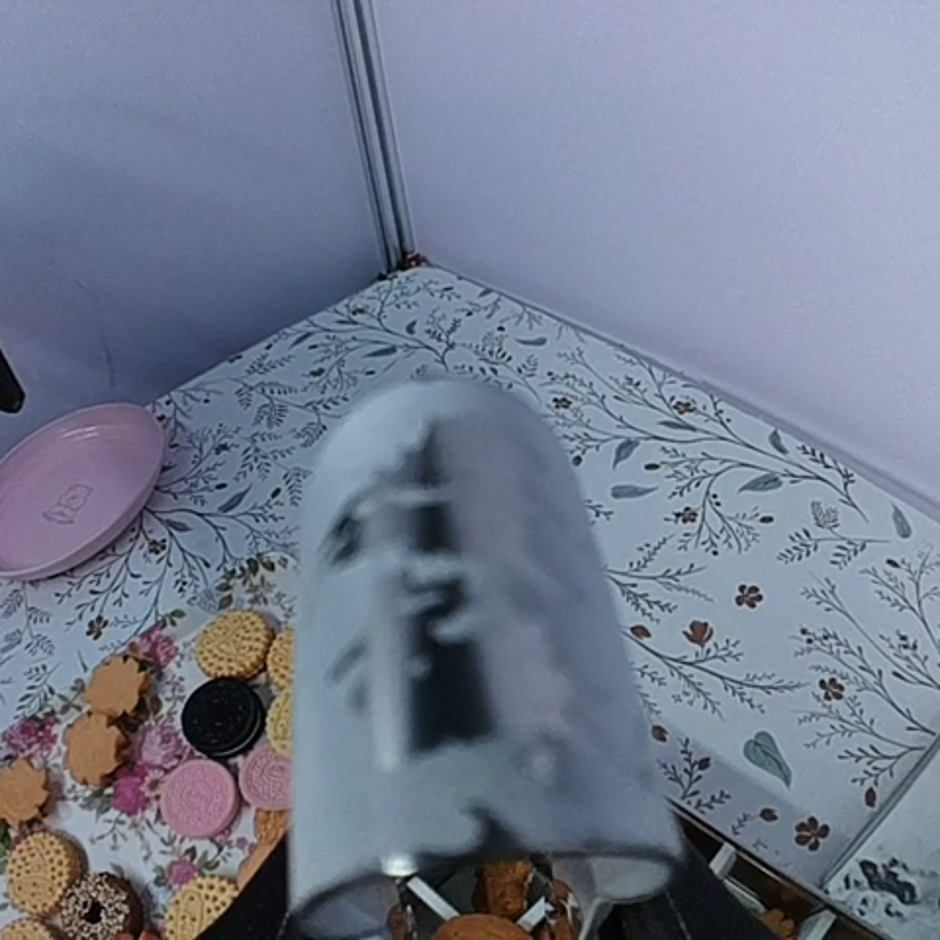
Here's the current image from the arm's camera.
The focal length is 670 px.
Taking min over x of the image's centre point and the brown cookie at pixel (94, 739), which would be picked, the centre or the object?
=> the object
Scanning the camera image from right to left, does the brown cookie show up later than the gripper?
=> yes
